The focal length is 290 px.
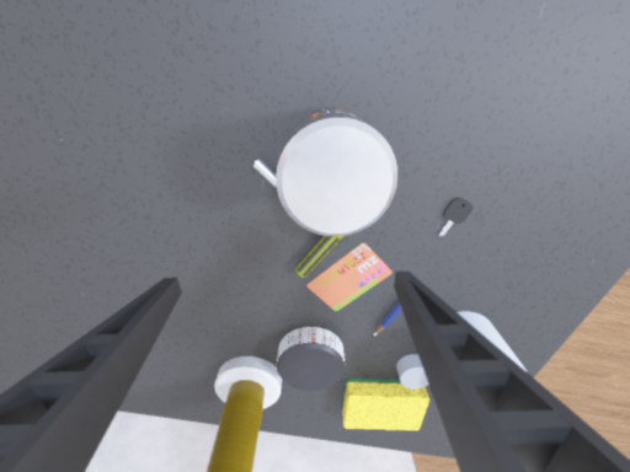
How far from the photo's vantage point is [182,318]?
0.367 m

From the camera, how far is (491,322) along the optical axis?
0.369 metres

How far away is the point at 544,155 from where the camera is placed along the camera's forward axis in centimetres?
27.5

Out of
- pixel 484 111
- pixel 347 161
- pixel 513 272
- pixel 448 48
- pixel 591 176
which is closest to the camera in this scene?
pixel 347 161

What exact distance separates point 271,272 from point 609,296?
1.769 metres

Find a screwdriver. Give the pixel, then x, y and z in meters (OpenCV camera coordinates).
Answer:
[316,255], at (0.002, 0.020, 0.305)

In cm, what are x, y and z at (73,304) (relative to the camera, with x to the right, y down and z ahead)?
(-29.5, 8.3, 35.6)

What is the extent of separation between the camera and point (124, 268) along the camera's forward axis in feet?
1.092

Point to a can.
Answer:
[336,173]

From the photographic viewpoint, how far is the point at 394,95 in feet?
0.827

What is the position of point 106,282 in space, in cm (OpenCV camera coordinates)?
(-24.4, 5.4, 34.1)

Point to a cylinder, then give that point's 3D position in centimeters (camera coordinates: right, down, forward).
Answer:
(411, 371), at (12.6, 17.7, 38.1)

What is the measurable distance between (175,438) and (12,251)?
489 mm

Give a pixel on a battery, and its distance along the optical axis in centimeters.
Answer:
(266,171), 27.2 centimeters

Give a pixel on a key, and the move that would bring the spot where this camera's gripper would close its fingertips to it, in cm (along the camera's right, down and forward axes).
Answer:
[455,213], offset (15.3, -3.9, 20.1)

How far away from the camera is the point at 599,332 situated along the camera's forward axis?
57.49 inches

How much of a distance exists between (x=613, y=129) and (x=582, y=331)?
1698 millimetres

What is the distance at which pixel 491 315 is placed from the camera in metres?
0.364

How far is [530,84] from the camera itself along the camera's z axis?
0.814 feet

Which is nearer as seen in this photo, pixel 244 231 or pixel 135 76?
pixel 135 76

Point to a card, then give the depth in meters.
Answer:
(350, 277), 0.337 meters

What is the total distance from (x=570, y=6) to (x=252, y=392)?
0.492m

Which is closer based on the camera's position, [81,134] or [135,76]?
[135,76]
